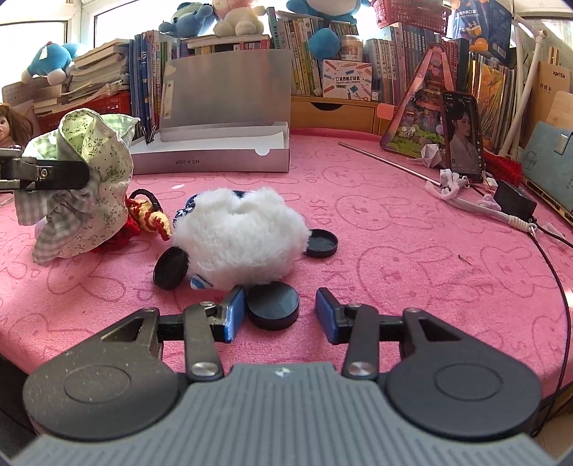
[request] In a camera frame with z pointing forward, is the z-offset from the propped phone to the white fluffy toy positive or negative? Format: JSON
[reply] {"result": "negative"}
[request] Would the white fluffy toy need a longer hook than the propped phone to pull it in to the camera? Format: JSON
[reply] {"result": "no"}
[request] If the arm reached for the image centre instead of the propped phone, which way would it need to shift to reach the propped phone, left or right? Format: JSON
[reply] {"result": "right"}
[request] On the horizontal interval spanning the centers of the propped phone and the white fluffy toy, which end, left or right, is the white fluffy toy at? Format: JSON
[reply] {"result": "left"}
